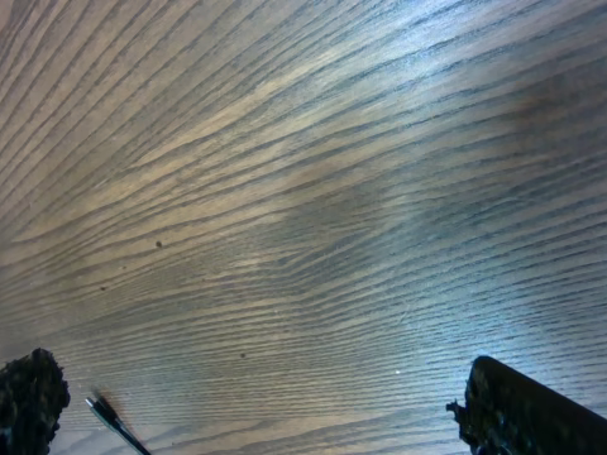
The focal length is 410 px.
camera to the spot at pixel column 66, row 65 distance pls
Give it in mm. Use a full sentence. The spot at pixel column 66, row 65 is at a depth of 199 millimetres.
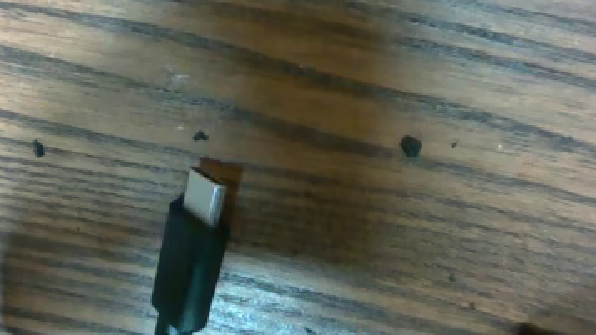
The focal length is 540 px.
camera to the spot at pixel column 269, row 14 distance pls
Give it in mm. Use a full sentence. The spot at pixel column 269, row 14 is at a depth of 88 millimetres.
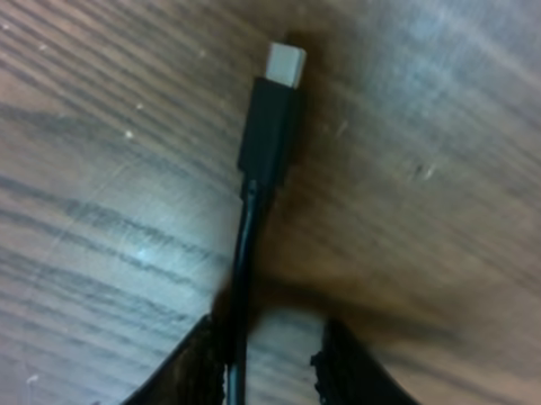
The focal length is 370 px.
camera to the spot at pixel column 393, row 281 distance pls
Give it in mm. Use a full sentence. The spot at pixel column 393, row 281 is at a depth of 93 millimetres.
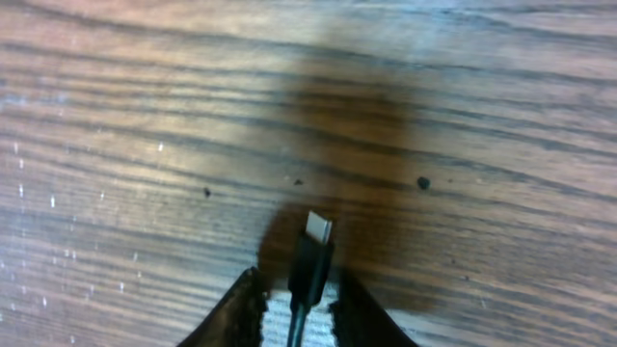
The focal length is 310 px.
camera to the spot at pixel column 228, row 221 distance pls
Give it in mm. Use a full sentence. The spot at pixel column 228, row 221 is at a depth of 100 millimetres.
